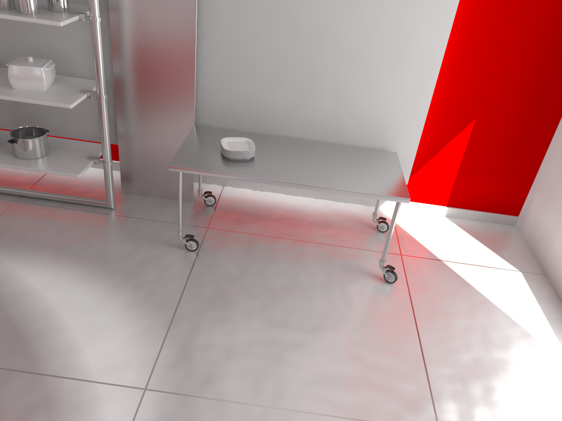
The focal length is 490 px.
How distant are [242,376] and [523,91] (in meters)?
2.94

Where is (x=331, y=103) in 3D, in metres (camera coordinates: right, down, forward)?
(0.37, -0.78, 3.58)

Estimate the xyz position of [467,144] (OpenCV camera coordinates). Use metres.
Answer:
(1.52, -0.53, 3.97)

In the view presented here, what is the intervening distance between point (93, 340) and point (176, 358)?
48 centimetres

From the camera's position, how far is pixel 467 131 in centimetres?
391

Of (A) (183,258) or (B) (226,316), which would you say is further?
(A) (183,258)

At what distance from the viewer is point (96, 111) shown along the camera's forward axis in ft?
12.3

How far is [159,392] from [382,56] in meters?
2.56

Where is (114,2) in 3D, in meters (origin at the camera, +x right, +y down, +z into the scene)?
(-1.11, -1.40, 3.27)

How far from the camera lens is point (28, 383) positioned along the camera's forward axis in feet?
7.94

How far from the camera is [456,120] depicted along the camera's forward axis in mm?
3870

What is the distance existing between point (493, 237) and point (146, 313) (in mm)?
2880

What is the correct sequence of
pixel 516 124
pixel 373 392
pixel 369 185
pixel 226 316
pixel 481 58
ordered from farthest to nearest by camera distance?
pixel 516 124
pixel 481 58
pixel 369 185
pixel 226 316
pixel 373 392

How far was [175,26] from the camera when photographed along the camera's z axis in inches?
130

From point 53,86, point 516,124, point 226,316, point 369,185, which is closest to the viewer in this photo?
point 226,316

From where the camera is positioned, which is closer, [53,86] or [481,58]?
[53,86]

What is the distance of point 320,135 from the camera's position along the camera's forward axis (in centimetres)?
371

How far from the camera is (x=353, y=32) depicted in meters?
3.31

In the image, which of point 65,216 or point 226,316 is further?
point 65,216

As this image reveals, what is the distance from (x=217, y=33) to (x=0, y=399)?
255 centimetres

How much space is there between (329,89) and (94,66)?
1.61m

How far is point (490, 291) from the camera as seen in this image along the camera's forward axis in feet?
11.4

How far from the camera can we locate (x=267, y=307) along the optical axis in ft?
10.1
